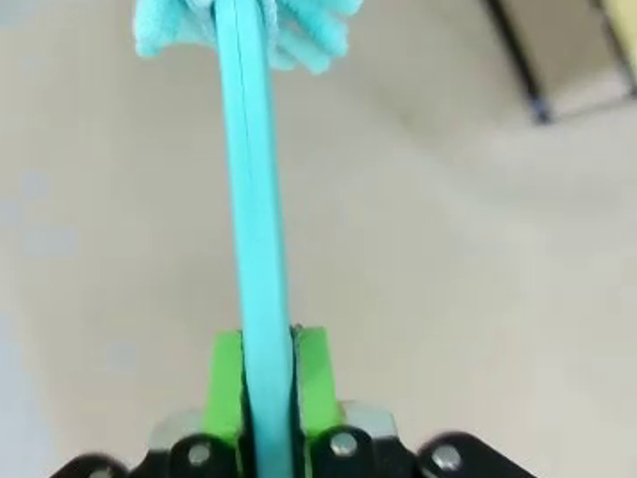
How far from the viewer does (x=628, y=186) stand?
40.7 cm

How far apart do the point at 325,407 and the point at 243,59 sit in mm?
71

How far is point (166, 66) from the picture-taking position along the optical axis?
1.357ft

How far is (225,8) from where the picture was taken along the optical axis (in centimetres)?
12.8

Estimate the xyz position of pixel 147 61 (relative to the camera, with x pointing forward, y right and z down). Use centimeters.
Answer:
(41.4, -11.4, -11.9)

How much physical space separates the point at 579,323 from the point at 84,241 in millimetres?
344

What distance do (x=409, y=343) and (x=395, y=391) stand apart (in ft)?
0.114

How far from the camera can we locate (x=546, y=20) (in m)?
0.400

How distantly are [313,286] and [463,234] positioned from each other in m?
0.103

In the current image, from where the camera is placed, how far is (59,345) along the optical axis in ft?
1.435

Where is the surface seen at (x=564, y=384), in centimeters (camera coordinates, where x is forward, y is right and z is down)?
(42.2, 17.2, 10.2)

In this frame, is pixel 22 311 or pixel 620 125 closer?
pixel 620 125

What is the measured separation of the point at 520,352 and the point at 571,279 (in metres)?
0.059

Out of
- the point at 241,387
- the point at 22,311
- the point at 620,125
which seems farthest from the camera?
the point at 22,311

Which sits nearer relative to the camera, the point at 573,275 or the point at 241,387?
the point at 241,387

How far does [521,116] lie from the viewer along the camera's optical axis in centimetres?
40.6

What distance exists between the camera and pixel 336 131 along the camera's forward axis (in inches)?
16.26

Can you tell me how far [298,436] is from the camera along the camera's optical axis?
12.5cm

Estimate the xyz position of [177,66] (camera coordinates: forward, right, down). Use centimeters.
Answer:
(41.3, -9.3, -11.4)

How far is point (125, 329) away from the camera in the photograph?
433mm

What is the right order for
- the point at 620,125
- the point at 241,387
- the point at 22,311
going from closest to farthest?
the point at 241,387
the point at 620,125
the point at 22,311

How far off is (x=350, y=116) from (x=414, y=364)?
0.168 meters
